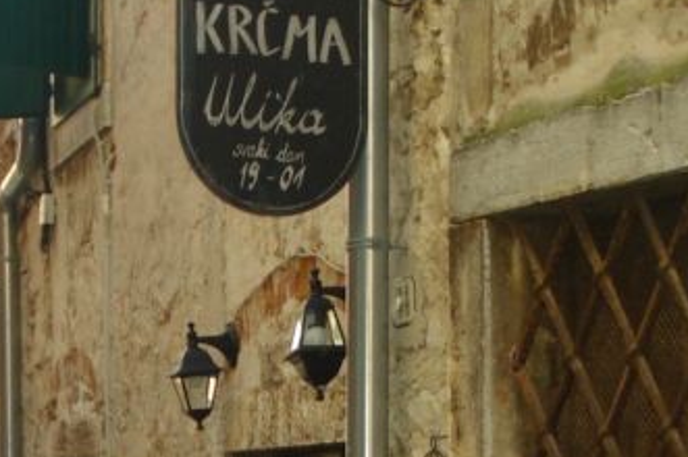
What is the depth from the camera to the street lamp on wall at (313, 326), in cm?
634.4
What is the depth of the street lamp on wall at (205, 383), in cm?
765.2
